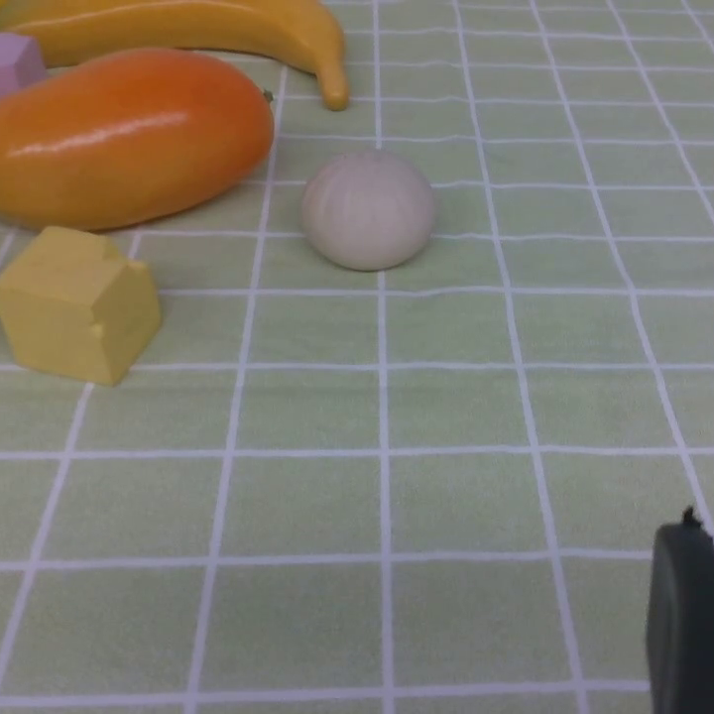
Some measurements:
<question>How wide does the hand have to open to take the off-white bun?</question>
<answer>2.0 in</answer>
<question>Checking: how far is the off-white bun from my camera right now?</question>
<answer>12.8 in</answer>
